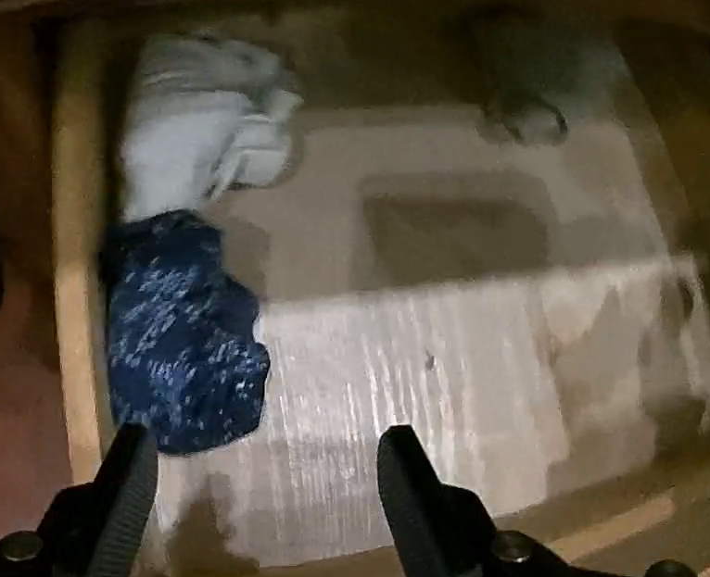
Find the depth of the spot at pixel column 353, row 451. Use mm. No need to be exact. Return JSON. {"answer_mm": 235}
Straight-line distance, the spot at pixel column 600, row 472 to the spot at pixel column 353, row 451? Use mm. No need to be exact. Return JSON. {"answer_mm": 131}
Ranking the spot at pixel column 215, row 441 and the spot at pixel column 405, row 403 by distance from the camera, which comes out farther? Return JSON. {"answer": "spot at pixel column 405, row 403"}
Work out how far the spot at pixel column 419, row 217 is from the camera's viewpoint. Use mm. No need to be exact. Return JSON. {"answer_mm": 274}
